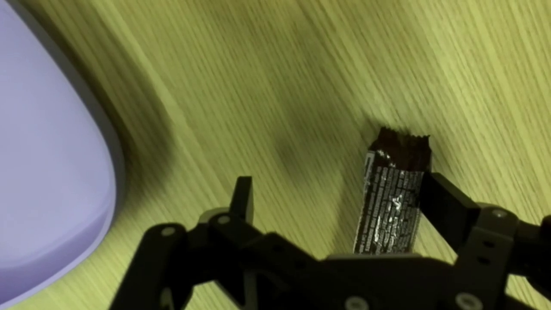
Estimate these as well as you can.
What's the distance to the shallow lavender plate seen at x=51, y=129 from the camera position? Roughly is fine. 19 cm.
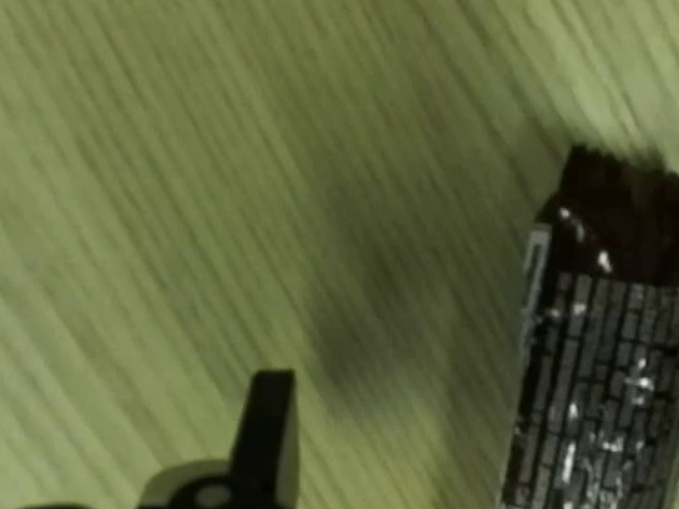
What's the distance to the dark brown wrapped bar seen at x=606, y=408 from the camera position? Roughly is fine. 14 cm.
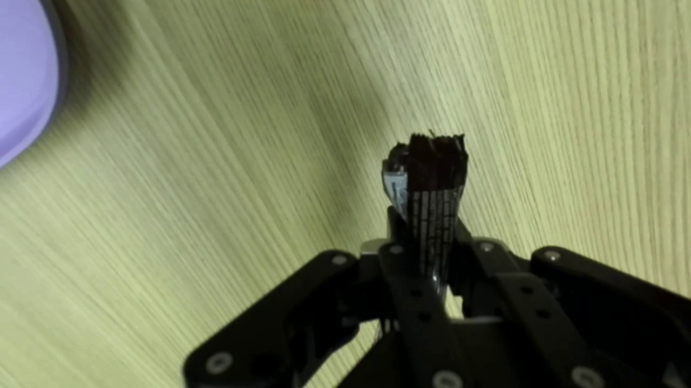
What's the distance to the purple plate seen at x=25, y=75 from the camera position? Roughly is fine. 20 cm.
